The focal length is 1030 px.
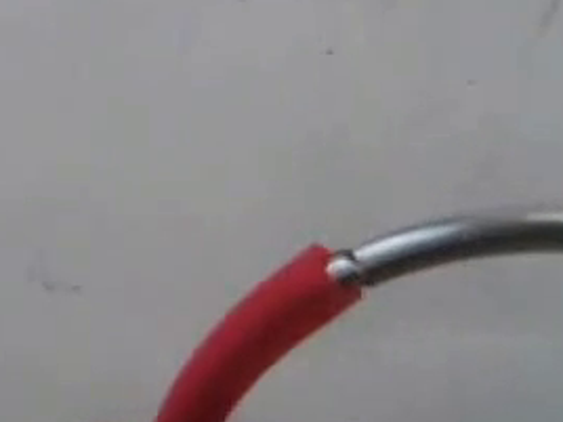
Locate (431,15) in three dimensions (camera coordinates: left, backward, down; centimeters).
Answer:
(-2.4, -17.5, -3.2)

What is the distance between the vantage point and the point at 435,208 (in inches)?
6.73

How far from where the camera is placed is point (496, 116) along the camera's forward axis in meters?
0.17

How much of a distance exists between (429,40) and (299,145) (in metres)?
0.03

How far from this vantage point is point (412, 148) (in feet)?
0.57

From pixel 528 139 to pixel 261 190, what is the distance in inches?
1.69

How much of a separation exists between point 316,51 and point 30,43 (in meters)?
0.05

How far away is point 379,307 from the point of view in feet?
0.56

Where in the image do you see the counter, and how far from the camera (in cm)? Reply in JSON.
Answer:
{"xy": [13, 30], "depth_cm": 18.7}

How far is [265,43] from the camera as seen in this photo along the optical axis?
17.8 centimetres

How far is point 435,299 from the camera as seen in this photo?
169mm

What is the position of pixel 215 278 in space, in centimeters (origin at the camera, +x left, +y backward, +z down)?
(1.1, -17.4, 1.1)

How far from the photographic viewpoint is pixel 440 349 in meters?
0.17

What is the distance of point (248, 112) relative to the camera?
17.7 cm
